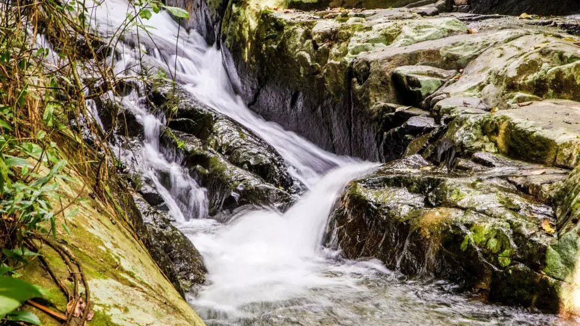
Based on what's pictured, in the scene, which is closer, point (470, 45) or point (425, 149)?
point (425, 149)

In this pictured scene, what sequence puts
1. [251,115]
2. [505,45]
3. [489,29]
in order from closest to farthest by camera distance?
[505,45] < [489,29] < [251,115]

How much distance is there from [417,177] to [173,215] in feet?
15.1

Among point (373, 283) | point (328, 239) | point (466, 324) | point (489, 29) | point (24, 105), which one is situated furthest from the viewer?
point (489, 29)

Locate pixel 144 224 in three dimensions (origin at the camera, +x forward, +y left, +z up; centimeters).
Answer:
(389, 154, -65)

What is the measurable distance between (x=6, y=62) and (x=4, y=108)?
27 cm

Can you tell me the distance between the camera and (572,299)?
318cm

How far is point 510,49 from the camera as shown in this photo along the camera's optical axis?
682 cm

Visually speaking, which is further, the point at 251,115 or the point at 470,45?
the point at 251,115

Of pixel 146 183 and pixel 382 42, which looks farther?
pixel 382 42

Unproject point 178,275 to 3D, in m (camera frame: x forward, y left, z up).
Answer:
(4.15, 1.25, -1.27)

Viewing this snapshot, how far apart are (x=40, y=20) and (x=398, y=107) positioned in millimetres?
6175

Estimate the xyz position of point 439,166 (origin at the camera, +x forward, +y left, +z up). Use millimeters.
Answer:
(5605, -2272, -47)

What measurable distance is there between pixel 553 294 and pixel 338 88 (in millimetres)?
6288

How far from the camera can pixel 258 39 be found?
35.1ft

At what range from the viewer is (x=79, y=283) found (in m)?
1.66

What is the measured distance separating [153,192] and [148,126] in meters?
2.47

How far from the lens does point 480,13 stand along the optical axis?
12492mm

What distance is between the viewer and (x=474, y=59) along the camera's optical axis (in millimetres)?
7297

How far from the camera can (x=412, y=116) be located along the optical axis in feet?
22.7

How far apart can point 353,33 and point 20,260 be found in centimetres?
862

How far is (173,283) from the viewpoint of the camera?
3312 mm

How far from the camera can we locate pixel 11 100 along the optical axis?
2.09 meters
